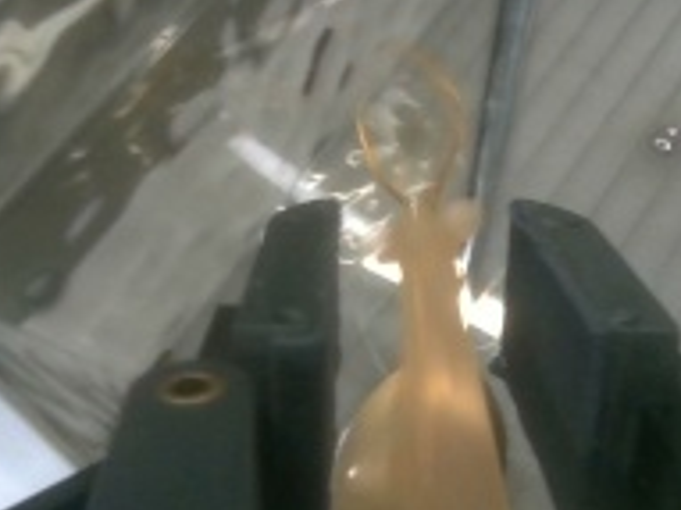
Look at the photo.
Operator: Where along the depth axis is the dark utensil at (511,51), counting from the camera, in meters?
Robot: It's 0.211 m away.
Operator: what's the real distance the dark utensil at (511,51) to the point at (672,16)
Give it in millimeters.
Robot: Roughly 44 mm.
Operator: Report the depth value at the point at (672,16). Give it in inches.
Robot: Roughly 8.1 in from the viewpoint.
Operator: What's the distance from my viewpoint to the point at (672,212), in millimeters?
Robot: It's about 186 mm away.
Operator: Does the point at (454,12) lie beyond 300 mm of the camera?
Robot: no
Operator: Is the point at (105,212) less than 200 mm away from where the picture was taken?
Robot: yes
